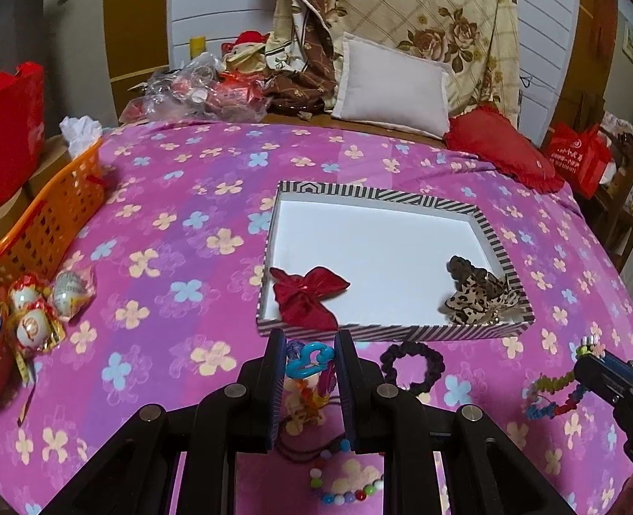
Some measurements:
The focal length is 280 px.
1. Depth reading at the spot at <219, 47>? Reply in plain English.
Its depth is about 833mm.
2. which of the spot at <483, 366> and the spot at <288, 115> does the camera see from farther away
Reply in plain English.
That would be the spot at <288, 115>.
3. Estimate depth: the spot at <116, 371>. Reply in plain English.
216mm from the camera.
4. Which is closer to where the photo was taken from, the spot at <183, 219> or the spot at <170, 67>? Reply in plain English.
The spot at <183, 219>, by the look of it.
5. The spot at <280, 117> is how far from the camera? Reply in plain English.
Close to 790mm.
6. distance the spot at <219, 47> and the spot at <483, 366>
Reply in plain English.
1254mm
